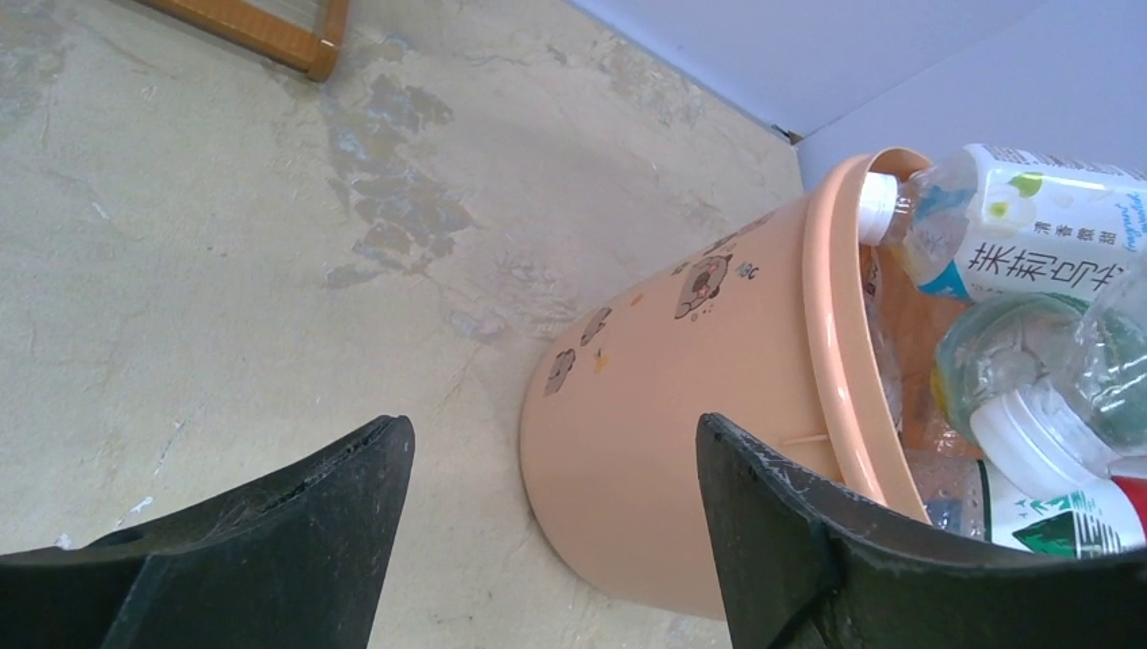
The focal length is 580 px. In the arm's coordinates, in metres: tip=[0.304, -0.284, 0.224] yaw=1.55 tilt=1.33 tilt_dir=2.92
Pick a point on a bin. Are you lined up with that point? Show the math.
Bin: pixel (731, 338)
Going straight down, the gripper lands at: (311, 504)
Offset right in the image ≈ 0.104 m
Offset up in the image ≈ 0.058 m
Image right, in the arm's axes = (cos(yaw), sin(yaw)) = (cos(1.55), sin(1.55)) = (0.021, 1.000)
Image up, in the arm's axes = (-sin(yaw), cos(yaw)) = (-1.000, 0.021)
Move = offset right × image right + offset up × image up = 0.104 × (0.021, 1.000) + 0.058 × (-1.000, 0.021) = (-0.056, 0.105) m
Target = tip + move = (0.304, -0.284) + (-0.056, 0.105) = (0.248, -0.179) m
Distance to move = √((-0.056)² + 0.105²) = 0.119 m
Lined up (within 0.02 m)? 0.119 ≥ 0.02, so no
